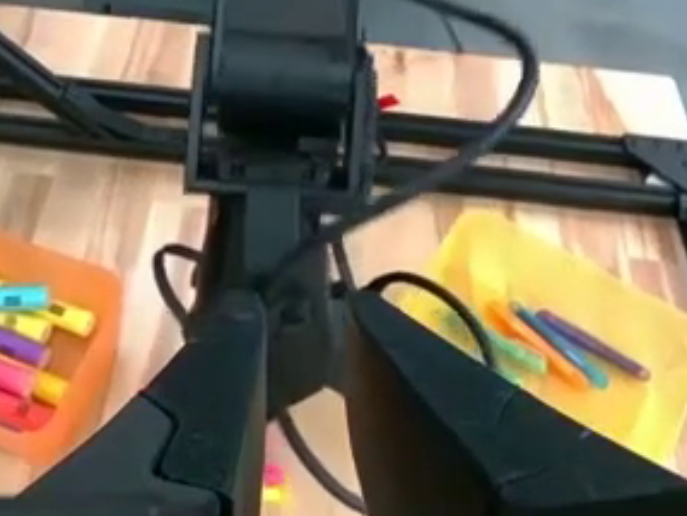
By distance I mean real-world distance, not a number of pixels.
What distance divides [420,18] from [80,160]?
1.692m

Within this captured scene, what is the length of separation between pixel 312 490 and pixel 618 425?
0.225 meters

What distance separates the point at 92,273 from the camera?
0.547 metres

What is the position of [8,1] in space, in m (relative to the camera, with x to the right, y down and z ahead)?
(-0.887, -0.680, 1.938)

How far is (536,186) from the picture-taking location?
69.4cm

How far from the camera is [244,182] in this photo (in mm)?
336

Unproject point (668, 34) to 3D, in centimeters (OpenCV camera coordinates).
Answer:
(91.0, -63.5, 230.4)

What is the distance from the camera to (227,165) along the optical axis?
0.340 meters

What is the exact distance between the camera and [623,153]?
0.729m

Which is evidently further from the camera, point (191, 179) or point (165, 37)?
point (165, 37)

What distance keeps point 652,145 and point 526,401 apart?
0.711 meters

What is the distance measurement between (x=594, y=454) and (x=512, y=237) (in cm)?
59.4

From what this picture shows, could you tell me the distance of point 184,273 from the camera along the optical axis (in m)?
0.609

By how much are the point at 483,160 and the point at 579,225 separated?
9.8 centimetres

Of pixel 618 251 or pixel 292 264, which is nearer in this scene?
pixel 292 264

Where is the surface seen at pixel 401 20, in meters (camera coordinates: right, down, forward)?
(0.155, -0.658, 2.163)

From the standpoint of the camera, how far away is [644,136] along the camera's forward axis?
742mm

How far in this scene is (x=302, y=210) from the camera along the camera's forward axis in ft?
1.112

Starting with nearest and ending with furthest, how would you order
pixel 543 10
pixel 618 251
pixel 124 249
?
1. pixel 124 249
2. pixel 618 251
3. pixel 543 10

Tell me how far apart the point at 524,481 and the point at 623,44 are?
2393 mm

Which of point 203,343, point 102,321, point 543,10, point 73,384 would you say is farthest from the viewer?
point 543,10

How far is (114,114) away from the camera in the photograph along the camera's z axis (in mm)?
645

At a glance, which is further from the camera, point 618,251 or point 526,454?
point 618,251
